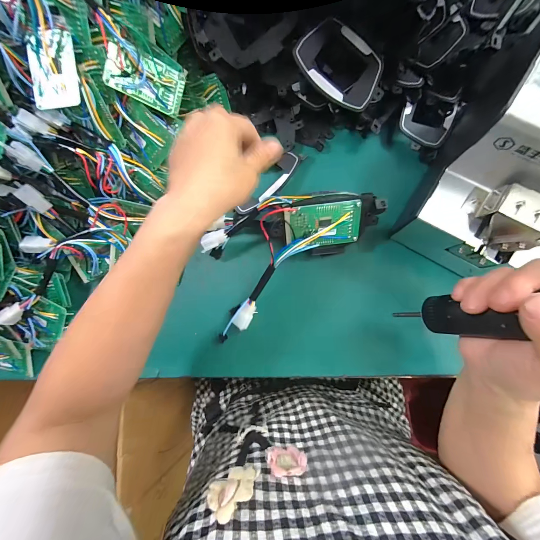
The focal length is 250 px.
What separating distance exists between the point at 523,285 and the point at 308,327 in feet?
0.706

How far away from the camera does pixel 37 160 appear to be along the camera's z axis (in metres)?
0.279

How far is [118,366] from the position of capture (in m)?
0.203

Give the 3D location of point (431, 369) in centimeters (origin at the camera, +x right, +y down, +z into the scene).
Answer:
(17.3, 10.7, 27.0)

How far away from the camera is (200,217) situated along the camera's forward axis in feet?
0.631

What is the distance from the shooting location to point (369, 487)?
20.5 cm

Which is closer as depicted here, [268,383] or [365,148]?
[365,148]

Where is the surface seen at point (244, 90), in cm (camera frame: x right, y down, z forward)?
(-3.5, -24.7, 34.6)

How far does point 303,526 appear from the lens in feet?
0.578

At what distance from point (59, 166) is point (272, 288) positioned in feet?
1.052

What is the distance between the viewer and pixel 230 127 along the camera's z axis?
200 millimetres

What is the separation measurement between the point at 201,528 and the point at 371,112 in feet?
1.391

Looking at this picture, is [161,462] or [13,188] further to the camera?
[161,462]

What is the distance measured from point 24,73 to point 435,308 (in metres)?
0.460

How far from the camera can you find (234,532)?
6.61 inches

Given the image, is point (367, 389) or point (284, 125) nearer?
point (284, 125)

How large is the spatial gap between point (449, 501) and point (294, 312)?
21.7 cm

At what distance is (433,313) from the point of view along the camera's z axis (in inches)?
8.39

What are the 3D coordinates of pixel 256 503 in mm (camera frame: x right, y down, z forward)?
(-10, 175, 188)

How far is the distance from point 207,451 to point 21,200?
0.362 metres

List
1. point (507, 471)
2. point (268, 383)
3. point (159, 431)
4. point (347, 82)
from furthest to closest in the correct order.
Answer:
point (159, 431)
point (268, 383)
point (347, 82)
point (507, 471)

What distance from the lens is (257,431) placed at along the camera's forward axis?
0.269 m

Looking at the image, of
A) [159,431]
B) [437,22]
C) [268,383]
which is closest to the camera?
[437,22]
